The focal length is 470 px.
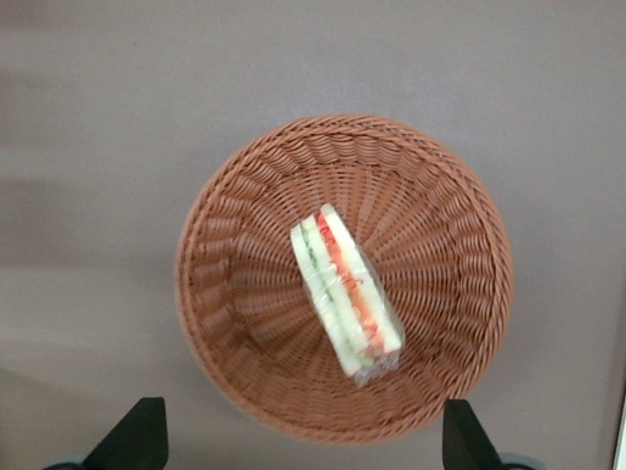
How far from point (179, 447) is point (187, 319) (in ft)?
0.543

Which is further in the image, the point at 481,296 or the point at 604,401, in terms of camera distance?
the point at 604,401

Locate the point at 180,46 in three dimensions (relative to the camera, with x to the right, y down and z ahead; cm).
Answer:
(-12.2, -17.3, 45.1)

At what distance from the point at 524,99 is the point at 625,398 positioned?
1.038ft

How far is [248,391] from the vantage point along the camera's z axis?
0.434m

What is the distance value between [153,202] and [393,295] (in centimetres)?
24.7

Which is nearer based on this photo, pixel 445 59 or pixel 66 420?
pixel 445 59

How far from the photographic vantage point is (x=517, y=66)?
42.7cm

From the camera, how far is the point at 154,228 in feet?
1.546

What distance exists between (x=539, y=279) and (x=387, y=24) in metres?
0.280

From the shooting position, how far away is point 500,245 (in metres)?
0.388

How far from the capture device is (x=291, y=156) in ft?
1.378

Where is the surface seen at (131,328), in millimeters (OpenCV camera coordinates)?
(-182, 94, 485)

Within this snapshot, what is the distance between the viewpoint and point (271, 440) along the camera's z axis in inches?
19.13

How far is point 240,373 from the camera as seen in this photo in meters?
0.440

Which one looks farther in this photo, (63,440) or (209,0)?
(63,440)

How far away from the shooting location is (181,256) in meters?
0.415

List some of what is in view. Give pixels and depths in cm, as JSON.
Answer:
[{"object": "basket", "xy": [226, 322], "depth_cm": 45.2}]
